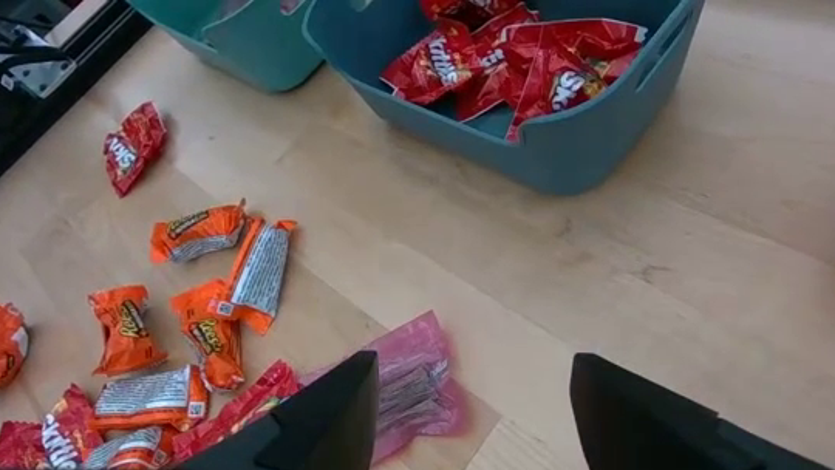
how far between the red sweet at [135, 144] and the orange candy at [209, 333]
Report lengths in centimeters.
22 centimeters
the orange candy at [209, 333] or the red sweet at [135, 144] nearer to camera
The orange candy
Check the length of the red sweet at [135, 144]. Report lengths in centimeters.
6 centimeters
